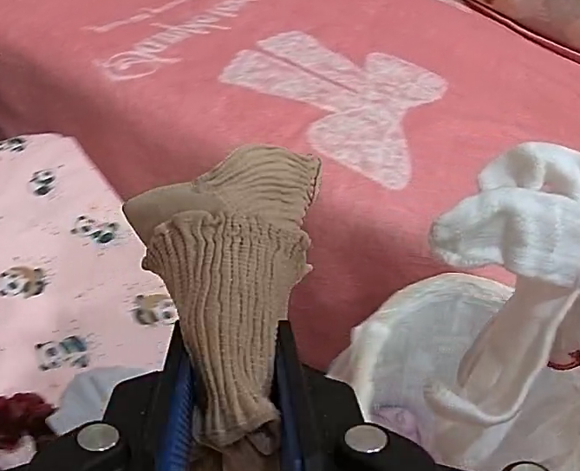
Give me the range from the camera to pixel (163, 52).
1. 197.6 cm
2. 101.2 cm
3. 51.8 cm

3

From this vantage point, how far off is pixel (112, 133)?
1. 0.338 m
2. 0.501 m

2

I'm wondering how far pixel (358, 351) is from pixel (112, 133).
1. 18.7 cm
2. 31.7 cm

2

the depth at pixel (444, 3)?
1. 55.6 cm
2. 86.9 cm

2

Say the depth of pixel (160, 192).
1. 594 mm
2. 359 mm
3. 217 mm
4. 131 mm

4

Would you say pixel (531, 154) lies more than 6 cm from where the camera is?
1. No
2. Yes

2

